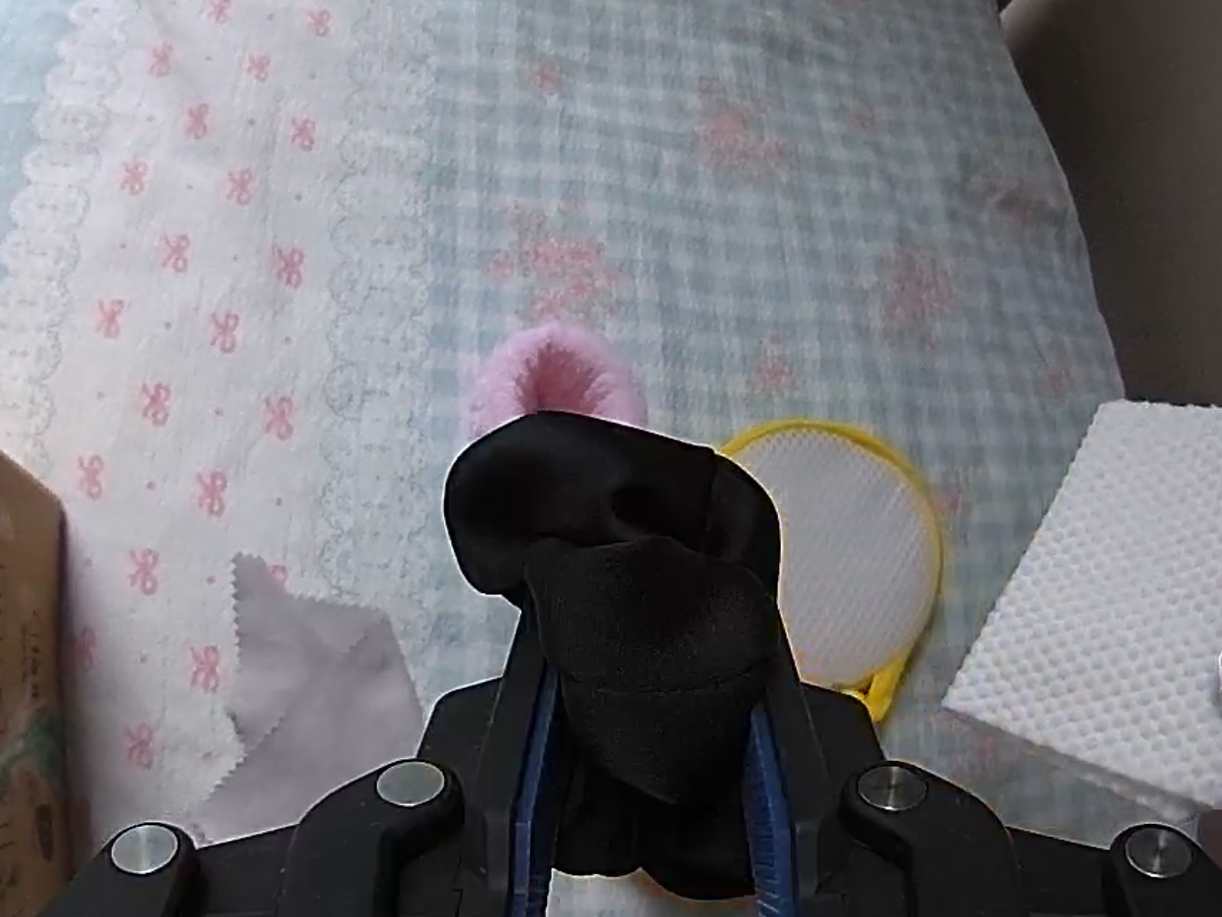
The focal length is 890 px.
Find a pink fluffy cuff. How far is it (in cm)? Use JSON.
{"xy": [545, 370], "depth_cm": 29.1}
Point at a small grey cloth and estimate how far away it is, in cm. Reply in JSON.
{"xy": [321, 694], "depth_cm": 26.7}
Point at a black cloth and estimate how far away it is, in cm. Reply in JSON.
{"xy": [639, 545], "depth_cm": 10.9}
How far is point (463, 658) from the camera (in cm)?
29.1
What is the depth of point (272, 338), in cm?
30.7
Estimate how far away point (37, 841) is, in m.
0.20
